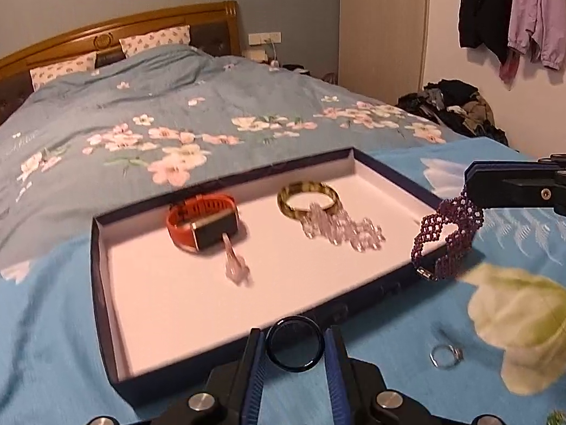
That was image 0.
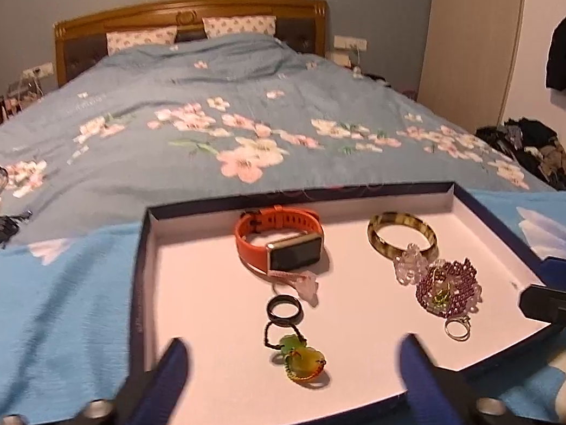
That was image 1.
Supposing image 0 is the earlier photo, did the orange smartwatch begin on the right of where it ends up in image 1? No
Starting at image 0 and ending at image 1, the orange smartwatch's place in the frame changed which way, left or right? Right
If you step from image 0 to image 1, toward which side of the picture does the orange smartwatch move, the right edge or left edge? Right edge
